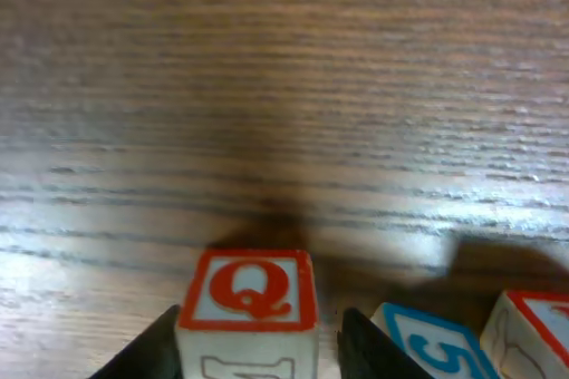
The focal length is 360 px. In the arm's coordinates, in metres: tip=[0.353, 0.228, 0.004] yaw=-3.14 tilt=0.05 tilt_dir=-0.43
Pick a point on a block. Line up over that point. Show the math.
Block: at (246, 288)
Where the gripper would land: (263, 296)
Offset right in the image: about -0.003 m
Offset up in the image: about 0.019 m
Image right, in the arm's axes = (cos(yaw), sin(yaw)) = (cos(-3.14), sin(-3.14)) = (-1.000, -0.002)
Image up, in the arm's axes = (-sin(yaw), cos(yaw)) = (0.002, -1.000)
Move = offset right * image right + offset up * image up = -0.003 * (-1.000, -0.002) + 0.019 * (0.002, -1.000) = (0.003, -0.019) m
Target = tip + move = (0.353, 0.228) + (0.003, -0.019) = (0.356, 0.209) m
Length of the move = sqrt(0.003^2 + (-0.019)^2) = 0.019 m
Lined up before moving (within 0.02 m)? 0.019 < 0.02, so yes
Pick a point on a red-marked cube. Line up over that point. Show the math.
Red-marked cube: at (567, 332)
Where the gripper would land: (263, 296)
Offset right in the image: about 0.074 m
Offset up in the image: about 0.005 m (measured parallel to the ground, though from here the point appears below the landing spot)
Image right, in the arm's axes = (cos(yaw), sin(yaw)) = (cos(-3.14), sin(-3.14)) = (-1.000, -0.002)
Image up, in the arm's axes = (-sin(yaw), cos(yaw)) = (0.002, -1.000)
Move = offset right * image right + offset up * image up = 0.074 * (-1.000, -0.002) + 0.005 * (0.002, -1.000) = (-0.074, -0.005) m
Target = tip + move = (0.353, 0.228) + (-0.074, -0.005) = (0.279, 0.223) m
Length of the move = sqrt((-0.074)^2 + (-0.005)^2) = 0.074 m
Lined up before moving (within 0.02 m)? 0.074 >= 0.02, so no
